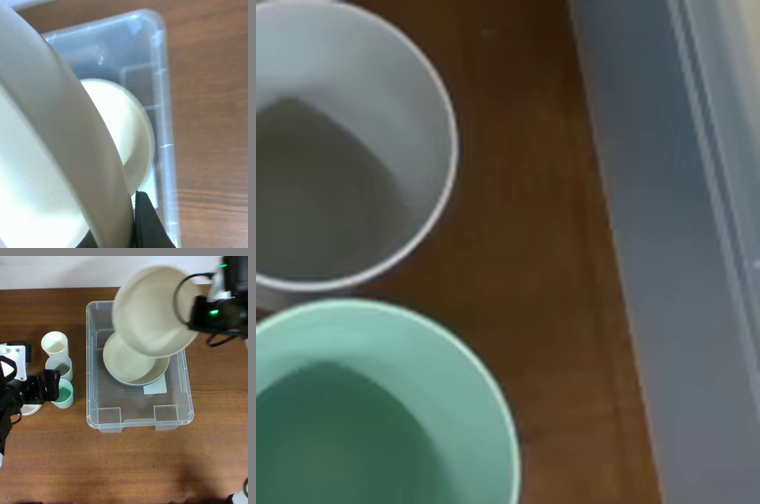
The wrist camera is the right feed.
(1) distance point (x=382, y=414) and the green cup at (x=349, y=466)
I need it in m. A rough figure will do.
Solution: 0.02 metres.
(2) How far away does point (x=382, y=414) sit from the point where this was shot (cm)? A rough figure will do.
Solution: 32 centimetres.
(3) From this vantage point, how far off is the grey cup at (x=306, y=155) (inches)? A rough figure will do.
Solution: 13 inches.
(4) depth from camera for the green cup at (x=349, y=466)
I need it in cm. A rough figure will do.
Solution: 32 centimetres.
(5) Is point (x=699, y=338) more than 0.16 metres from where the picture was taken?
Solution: Yes.
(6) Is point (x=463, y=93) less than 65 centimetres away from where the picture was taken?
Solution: Yes.
